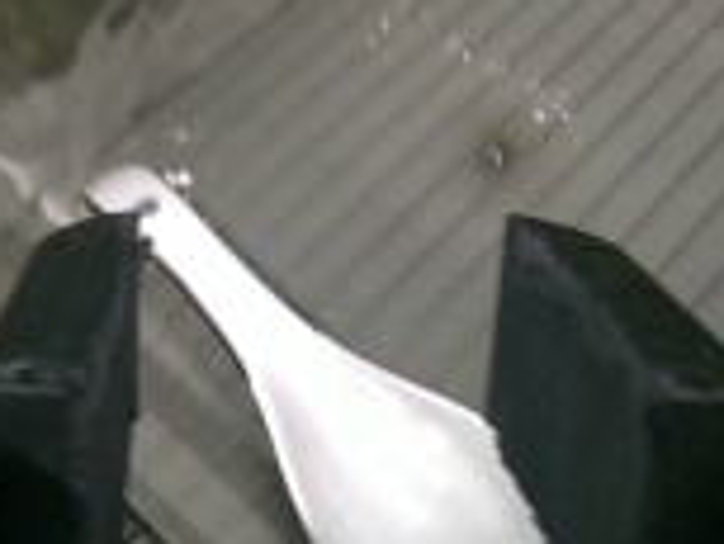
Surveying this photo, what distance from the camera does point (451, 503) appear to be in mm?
189

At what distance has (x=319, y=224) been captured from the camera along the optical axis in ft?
0.795

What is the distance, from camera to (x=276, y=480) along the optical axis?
20.9cm

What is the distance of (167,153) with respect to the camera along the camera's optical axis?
251 millimetres

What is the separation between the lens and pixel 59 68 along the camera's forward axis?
0.249m

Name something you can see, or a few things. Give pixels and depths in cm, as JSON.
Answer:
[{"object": "spoon", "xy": [352, 456], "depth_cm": 19.6}]

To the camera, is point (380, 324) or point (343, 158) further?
point (343, 158)

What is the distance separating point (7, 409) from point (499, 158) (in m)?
0.198

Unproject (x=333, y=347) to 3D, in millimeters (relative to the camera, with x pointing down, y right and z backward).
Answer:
(15, -6, -209)

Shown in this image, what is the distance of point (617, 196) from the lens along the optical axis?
248 millimetres

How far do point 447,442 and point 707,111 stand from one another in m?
0.118

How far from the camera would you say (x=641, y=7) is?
0.281 m

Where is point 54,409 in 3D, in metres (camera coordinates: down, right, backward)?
(0.009, -0.021, -0.068)

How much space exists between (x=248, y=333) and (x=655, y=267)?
9.3 centimetres

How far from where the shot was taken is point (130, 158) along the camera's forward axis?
25.0 cm

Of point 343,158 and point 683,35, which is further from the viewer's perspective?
point 683,35

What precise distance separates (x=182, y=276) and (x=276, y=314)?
2.3cm

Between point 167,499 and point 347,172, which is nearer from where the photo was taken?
point 167,499
